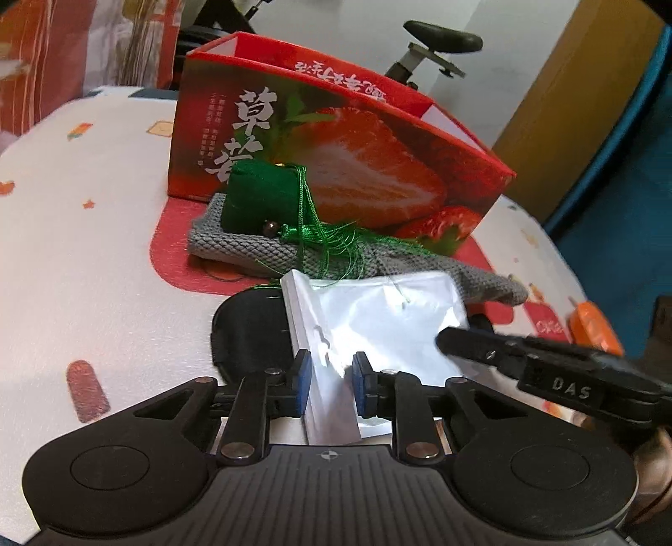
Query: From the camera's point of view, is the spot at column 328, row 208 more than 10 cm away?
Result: yep
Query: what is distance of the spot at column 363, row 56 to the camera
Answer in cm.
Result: approximately 93.3 cm
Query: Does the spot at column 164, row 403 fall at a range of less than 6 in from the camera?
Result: yep
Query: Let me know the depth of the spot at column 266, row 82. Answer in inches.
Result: approximately 7.0 in
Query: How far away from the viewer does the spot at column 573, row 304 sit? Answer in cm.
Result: approximately 42.8 cm
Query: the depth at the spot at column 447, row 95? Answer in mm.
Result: approximately 938 mm
